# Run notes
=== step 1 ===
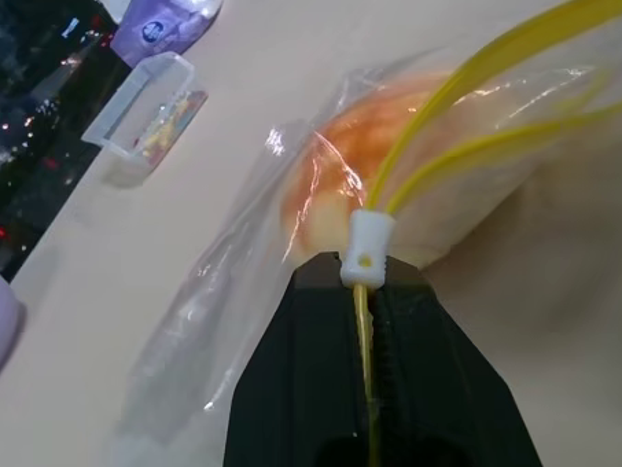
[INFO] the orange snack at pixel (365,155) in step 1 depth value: 174 millimetres
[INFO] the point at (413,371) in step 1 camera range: 65 millimetres
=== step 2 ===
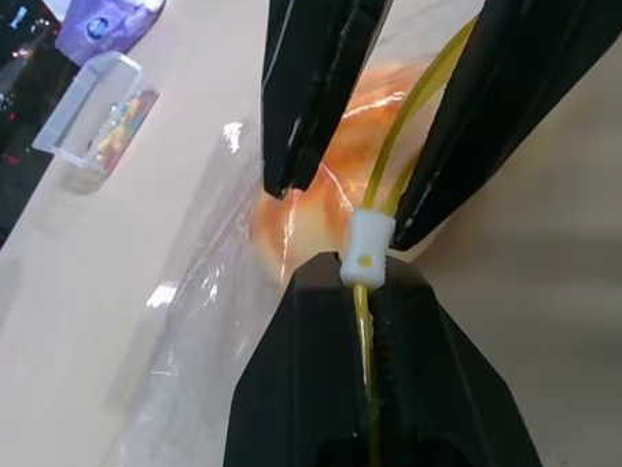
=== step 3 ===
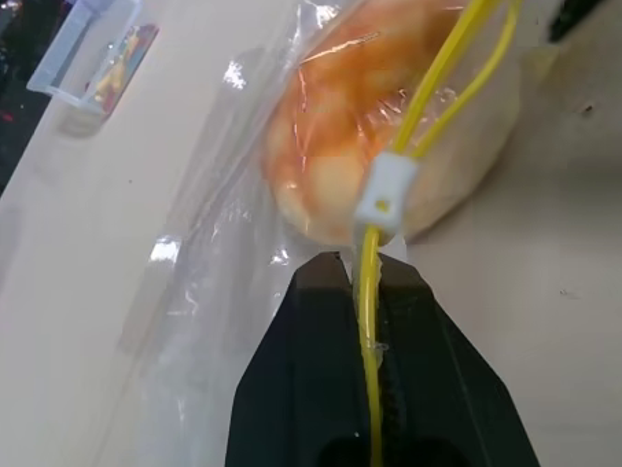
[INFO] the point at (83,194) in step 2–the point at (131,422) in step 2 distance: 278 millimetres
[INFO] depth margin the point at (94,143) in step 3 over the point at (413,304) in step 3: 359 millimetres
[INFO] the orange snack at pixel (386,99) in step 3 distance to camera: 158 millimetres
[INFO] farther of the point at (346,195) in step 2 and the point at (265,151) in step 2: the point at (346,195) in step 2
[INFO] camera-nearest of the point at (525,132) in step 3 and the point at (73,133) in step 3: the point at (525,132) in step 3
